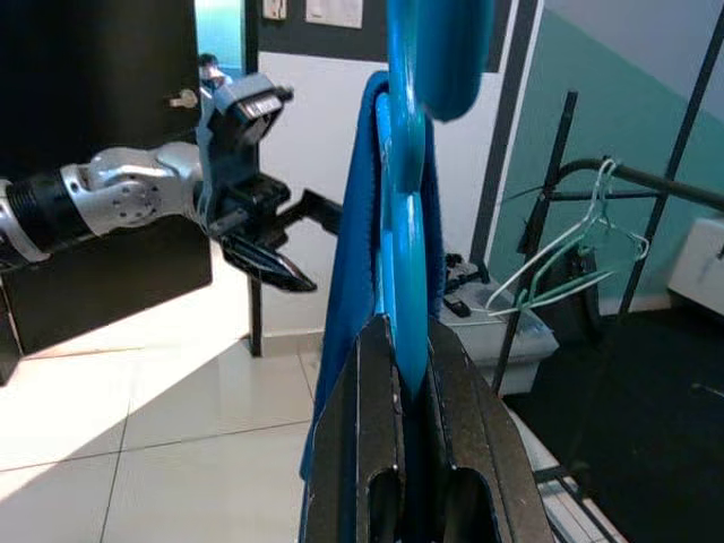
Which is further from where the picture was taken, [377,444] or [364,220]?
[364,220]

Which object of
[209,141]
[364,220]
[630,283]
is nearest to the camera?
[364,220]

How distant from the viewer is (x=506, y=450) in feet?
0.223

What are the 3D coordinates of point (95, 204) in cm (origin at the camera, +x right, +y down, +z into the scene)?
(-21.0, -5.0, 36.7)

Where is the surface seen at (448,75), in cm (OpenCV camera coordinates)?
(1.3, -2.8, 6.6)

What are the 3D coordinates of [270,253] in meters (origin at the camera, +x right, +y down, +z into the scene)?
(-0.066, -0.010, 0.344)

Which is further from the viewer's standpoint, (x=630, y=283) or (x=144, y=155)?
(x=630, y=283)

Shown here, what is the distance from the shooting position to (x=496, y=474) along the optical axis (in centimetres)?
6.4

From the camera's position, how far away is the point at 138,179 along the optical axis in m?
0.372

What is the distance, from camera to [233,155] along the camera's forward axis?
1.116 feet

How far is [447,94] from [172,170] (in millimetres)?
354

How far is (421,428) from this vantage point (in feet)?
0.248

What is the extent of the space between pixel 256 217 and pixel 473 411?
0.313m

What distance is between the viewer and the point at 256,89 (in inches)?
12.74

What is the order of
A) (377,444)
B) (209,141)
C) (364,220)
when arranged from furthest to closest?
(209,141)
(364,220)
(377,444)

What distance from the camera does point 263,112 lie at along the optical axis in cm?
32.2

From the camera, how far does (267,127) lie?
0.346 m

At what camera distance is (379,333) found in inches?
3.40

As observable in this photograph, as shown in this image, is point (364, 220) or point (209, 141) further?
point (209, 141)

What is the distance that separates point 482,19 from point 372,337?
0.054m

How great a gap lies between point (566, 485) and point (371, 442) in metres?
1.179

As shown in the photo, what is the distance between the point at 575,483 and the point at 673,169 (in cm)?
72.5
